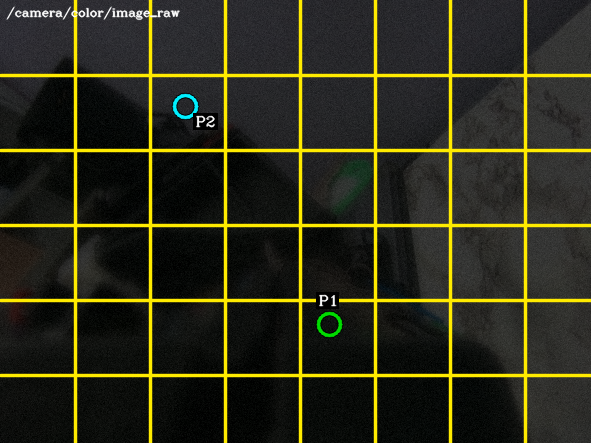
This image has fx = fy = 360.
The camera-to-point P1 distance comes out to 3.3 inches.
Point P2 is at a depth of 25.9 inches.
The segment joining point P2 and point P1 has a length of 25.9 inches.
